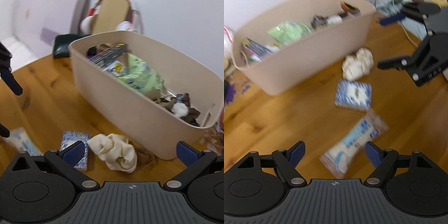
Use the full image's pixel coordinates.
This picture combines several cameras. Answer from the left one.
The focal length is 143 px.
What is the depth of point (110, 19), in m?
0.43
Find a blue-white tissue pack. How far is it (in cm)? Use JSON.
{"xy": [75, 136], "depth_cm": 22.8}
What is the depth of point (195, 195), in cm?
4.5
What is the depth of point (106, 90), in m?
0.22
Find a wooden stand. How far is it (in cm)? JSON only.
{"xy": [112, 16], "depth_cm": 42.3}
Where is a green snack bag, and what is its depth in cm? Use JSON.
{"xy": [141, 76], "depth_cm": 27.6}
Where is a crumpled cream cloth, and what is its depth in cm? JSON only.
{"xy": [116, 153], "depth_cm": 19.9}
